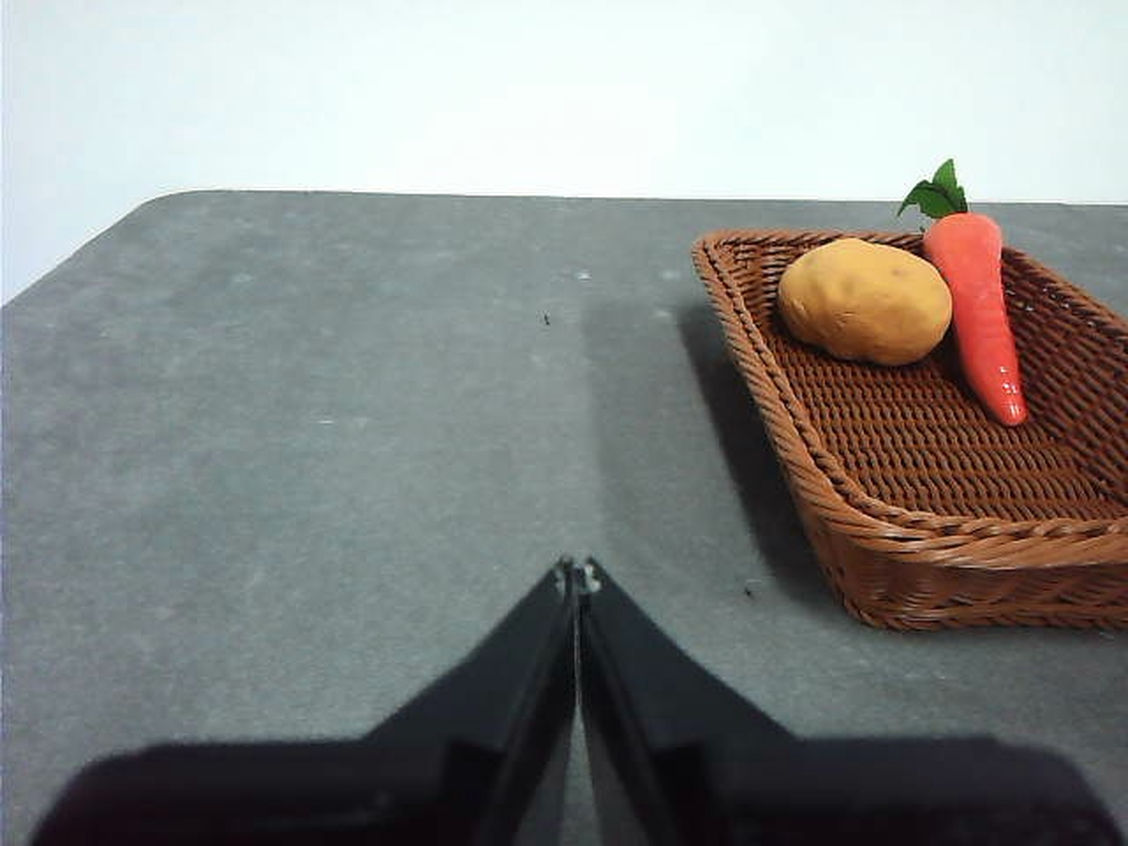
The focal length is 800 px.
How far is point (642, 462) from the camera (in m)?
0.37
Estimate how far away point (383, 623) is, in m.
0.28
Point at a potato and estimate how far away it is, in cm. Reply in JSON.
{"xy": [864, 300], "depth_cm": 41.2}
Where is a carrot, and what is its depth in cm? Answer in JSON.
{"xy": [964, 238], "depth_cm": 44.4}
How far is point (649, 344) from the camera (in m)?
0.48
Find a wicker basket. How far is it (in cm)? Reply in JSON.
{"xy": [949, 519], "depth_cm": 24.7}
